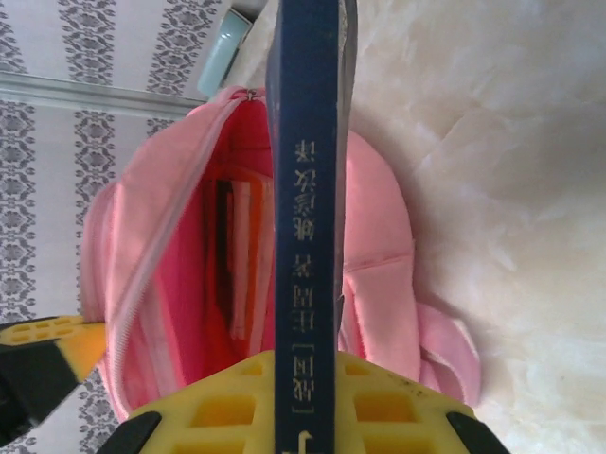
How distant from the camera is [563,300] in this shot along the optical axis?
0.17 meters

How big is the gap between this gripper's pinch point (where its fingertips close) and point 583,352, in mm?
149

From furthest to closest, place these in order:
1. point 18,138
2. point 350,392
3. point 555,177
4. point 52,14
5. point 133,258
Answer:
point 18,138
point 52,14
point 133,258
point 555,177
point 350,392

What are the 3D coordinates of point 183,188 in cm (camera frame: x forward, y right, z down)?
(22.5, -7.3, -2.6)

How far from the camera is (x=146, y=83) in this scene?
2.377 ft

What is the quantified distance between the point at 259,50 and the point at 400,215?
360mm

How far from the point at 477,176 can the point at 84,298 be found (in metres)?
0.28

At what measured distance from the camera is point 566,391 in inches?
6.89

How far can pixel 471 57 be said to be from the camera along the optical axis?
0.21m

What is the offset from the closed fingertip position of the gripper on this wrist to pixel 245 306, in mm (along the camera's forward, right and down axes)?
(223, -49, 29)

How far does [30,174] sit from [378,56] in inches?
26.92

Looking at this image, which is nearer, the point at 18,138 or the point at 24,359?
the point at 24,359

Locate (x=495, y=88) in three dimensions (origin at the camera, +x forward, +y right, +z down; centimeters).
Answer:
(20.3, 10.6, -7.9)

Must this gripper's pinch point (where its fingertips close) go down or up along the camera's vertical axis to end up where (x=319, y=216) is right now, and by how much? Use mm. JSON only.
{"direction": "up", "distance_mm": 38}

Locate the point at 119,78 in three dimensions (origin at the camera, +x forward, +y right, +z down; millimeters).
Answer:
(698, -347, -288)

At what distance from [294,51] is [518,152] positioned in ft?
0.59

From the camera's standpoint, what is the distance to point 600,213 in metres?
0.16

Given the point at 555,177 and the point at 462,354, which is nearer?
the point at 555,177

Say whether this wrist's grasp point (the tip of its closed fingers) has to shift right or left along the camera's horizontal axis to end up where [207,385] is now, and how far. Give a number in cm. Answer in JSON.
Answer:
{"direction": "left", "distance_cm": 1.9}

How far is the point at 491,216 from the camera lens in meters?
0.21

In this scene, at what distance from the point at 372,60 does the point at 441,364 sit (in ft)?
0.75

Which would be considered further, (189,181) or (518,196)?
(189,181)

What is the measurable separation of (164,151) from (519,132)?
0.20 metres

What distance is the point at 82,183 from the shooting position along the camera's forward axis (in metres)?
0.72

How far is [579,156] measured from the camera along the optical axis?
0.551ft

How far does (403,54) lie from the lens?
26.3 centimetres

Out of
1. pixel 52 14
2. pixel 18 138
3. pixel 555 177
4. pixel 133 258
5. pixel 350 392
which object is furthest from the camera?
pixel 18 138
